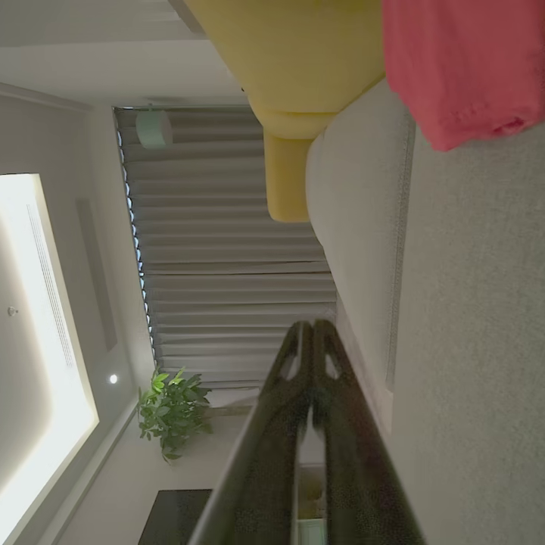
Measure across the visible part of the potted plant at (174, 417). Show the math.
True span ≈ 71.6 cm
Endpoints: (171, 379), (178, 457)
Span in pixels = √((178 − 171)² + (457 − 379)²) = 78 px
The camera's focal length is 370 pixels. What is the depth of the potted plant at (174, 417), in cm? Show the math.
Depth = focal length × true span / span in pixels = 370 × 71.6 / 78 = 339.6 cm
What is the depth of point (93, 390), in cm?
342.3
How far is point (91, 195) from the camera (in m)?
3.37
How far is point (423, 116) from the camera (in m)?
0.22
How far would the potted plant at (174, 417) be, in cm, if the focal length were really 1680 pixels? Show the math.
Depth = focal length × true span / span in pixels = 1680 × 71.6 / 78 = 1542.2 cm
